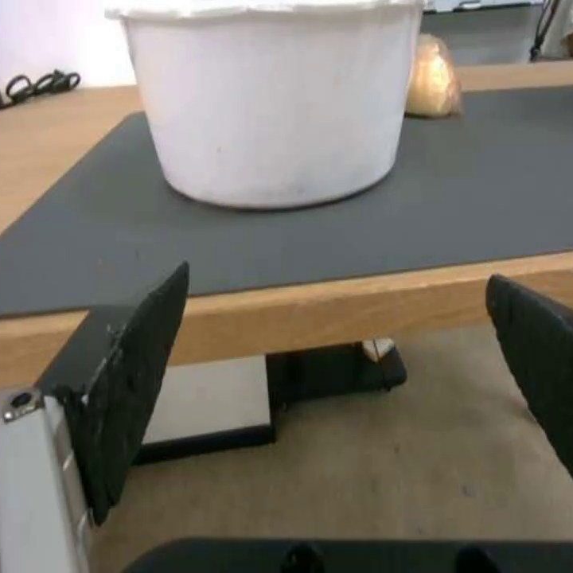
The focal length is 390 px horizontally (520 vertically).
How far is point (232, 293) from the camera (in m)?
0.203
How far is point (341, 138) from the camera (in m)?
0.252
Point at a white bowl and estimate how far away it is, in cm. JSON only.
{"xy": [270, 95], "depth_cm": 22.2}
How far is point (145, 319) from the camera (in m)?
0.101
